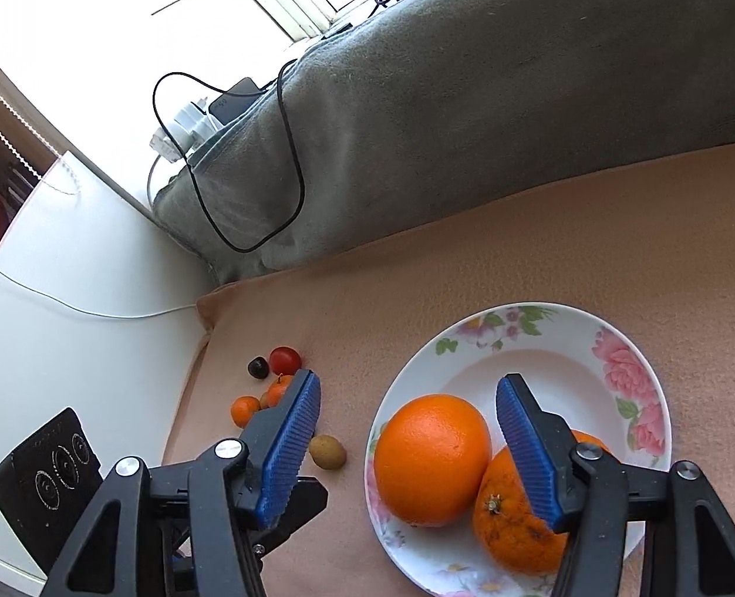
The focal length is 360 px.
**Question:** What is the distance between the spot at pixel (631, 218) and the spot at pixel (353, 58), measured point to point?
A. 0.114m
B. 0.058m
C. 0.227m
D. 0.029m
**Answer:** C

**Question:** The spot at pixel (631, 218) and the spot at pixel (262, 387): which one is nearer to the camera?
A. the spot at pixel (262, 387)
B. the spot at pixel (631, 218)
**Answer:** B

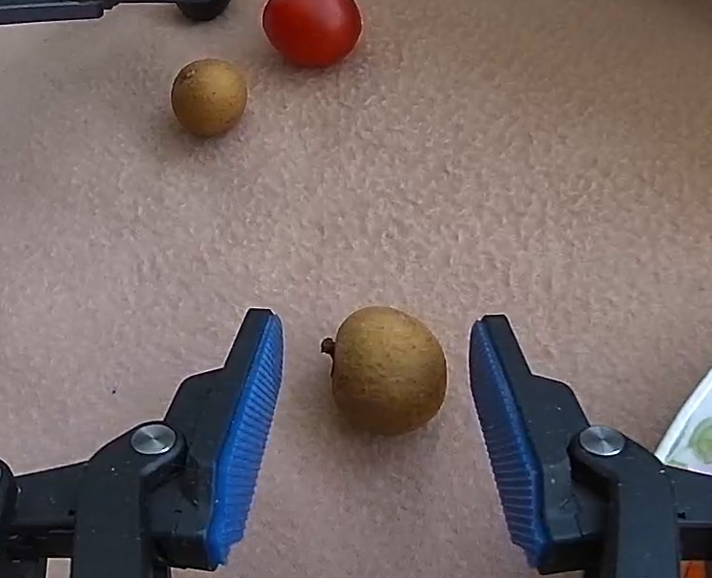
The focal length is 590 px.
**Question:** What is the distance between the spot at pixel (401, 496) and the spot at pixel (575, 528), measured point to point?
A. 0.073m
B. 0.149m
**Answer:** A

**Question:** The spot at pixel (335, 395) and the spot at pixel (0, 282): which one is nearer to the camera?
A. the spot at pixel (0, 282)
B. the spot at pixel (335, 395)
**Answer:** B

